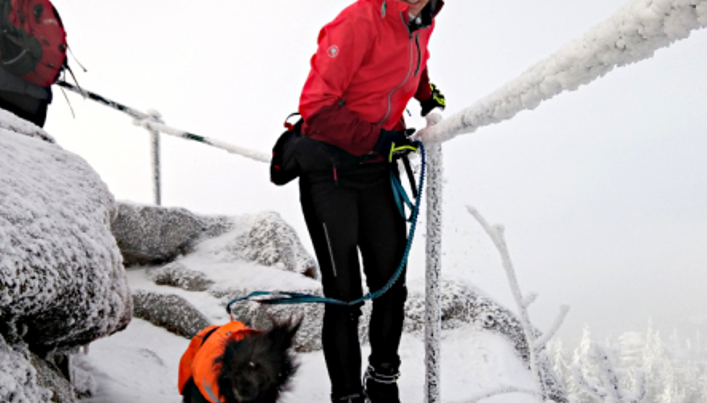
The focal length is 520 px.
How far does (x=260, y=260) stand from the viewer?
6.05 meters

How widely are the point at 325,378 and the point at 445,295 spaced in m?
2.02

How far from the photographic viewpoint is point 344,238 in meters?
2.30

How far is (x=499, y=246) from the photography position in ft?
9.44

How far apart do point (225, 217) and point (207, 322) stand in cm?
215

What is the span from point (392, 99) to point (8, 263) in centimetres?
168

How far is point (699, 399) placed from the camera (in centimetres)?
239

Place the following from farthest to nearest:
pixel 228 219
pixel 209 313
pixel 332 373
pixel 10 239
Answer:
pixel 228 219 → pixel 209 313 → pixel 332 373 → pixel 10 239

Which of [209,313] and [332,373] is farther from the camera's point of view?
[209,313]

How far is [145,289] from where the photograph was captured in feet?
17.0

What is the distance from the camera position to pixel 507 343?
5171 mm

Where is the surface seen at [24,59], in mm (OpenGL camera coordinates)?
(-2299, 994, -3593)

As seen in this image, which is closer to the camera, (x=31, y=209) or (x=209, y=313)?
(x=31, y=209)

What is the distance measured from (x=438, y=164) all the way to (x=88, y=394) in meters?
2.11

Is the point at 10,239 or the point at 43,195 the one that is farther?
the point at 43,195

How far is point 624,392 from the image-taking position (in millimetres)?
2108

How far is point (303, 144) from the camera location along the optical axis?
234cm

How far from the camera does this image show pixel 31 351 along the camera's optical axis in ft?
6.15

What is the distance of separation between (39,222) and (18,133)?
0.97m

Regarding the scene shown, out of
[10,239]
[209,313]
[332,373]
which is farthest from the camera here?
[209,313]

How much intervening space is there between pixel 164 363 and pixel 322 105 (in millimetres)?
2516

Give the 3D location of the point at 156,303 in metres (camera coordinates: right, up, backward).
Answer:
(-1.82, -0.94, -4.86)

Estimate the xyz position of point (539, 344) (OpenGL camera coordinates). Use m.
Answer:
(1.05, -0.80, -2.98)
